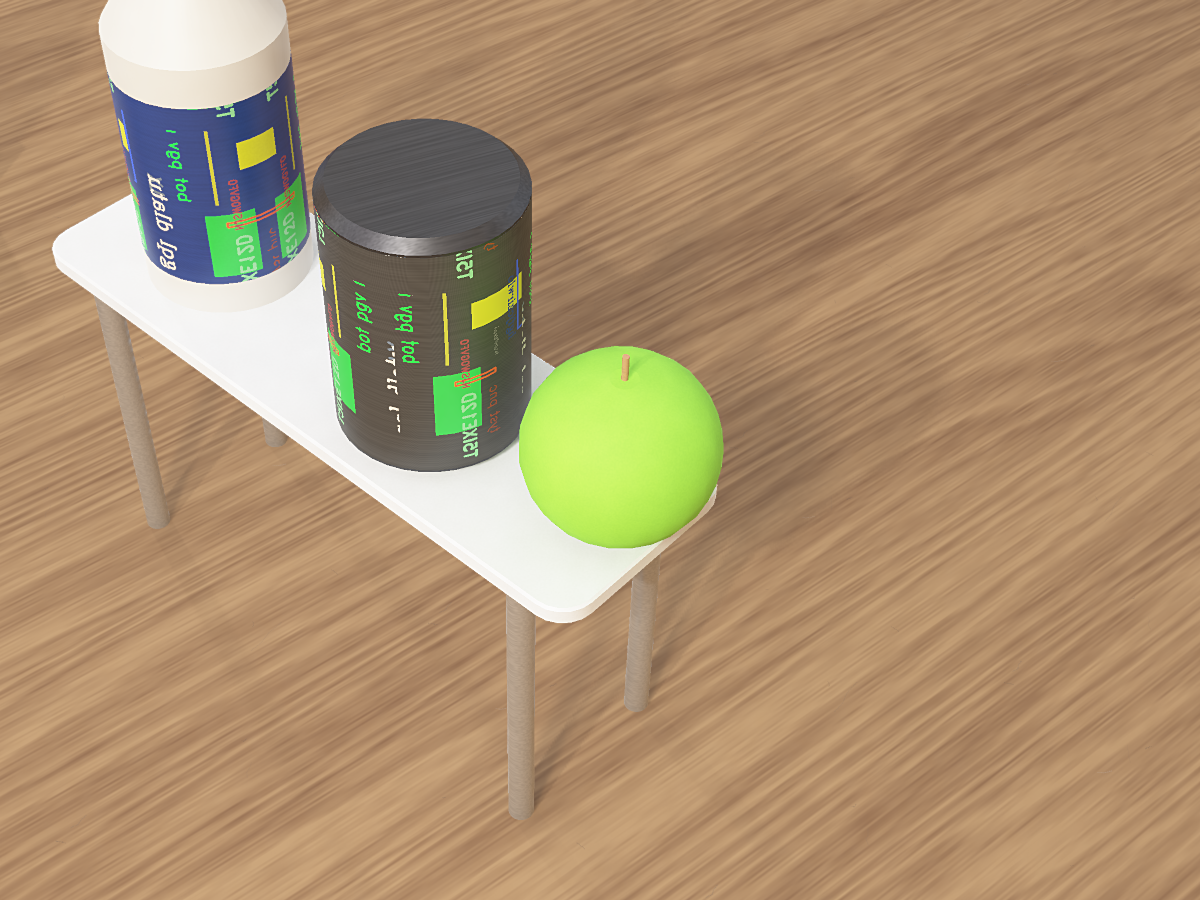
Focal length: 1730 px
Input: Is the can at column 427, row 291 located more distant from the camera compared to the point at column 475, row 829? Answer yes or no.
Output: no
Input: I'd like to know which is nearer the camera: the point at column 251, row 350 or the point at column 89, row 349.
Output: the point at column 251, row 350
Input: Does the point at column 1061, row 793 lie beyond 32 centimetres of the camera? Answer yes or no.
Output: yes
